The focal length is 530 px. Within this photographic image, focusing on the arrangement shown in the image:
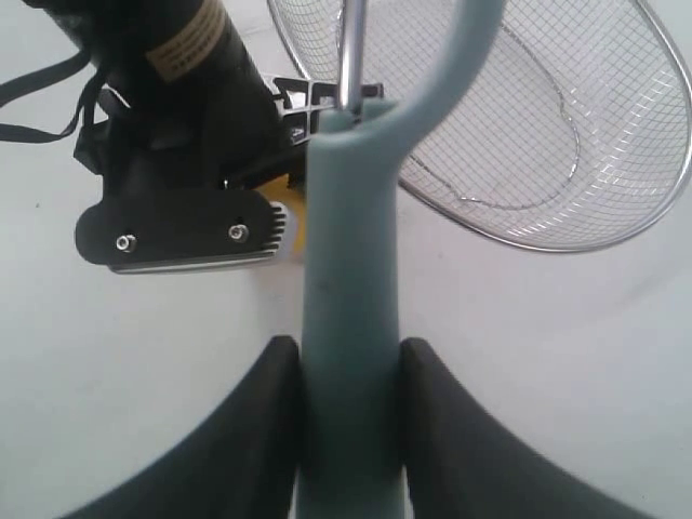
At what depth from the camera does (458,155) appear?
368mm

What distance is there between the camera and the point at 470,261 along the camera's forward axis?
35.0 centimetres

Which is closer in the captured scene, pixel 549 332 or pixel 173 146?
pixel 173 146

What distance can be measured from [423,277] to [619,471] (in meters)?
0.16

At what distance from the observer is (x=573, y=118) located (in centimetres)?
37.8

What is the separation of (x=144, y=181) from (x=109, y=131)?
21 millimetres

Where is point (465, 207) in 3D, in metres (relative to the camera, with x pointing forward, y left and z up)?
(0.352, -0.079, 0.020)

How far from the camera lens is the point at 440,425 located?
0.08 meters

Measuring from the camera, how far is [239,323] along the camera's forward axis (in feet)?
1.08

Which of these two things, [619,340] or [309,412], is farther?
[619,340]

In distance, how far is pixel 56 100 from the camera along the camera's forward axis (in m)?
0.37

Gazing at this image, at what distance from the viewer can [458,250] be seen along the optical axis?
0.35 m

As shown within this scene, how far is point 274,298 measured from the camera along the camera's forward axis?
33.5 centimetres

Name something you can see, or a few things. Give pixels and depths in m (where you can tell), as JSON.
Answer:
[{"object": "wire basket", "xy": [562, 247]}, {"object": "teal peeler", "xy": [351, 325], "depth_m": 0.103}]

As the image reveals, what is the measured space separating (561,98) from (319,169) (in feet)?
1.08

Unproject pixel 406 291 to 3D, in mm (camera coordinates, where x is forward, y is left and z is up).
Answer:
(342, -39, -35)

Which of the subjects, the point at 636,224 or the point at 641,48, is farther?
the point at 641,48
